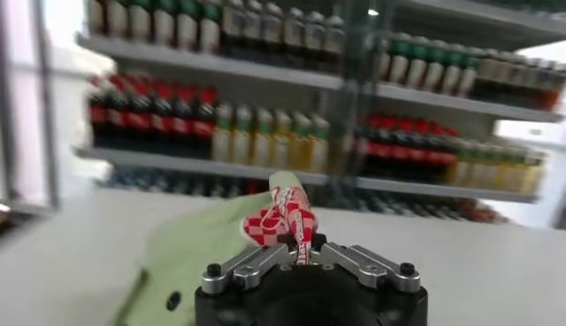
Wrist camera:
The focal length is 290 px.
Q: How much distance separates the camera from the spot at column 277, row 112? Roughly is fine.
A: 1.16 m
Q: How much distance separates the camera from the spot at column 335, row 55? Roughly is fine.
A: 1.06 m
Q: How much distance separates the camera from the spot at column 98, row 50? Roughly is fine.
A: 0.94 m
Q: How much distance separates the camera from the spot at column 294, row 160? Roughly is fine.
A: 1.11 m
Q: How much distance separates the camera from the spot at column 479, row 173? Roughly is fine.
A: 1.22 m
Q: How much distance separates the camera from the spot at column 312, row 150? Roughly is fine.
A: 1.11 m
